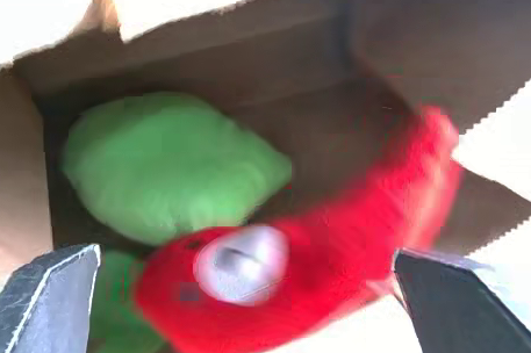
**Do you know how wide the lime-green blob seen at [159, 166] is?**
My estimate is 8.4 cm.

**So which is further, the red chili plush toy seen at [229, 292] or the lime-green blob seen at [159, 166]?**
That would be the lime-green blob.

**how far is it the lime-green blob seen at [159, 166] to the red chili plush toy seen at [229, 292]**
I get 7.1 cm.

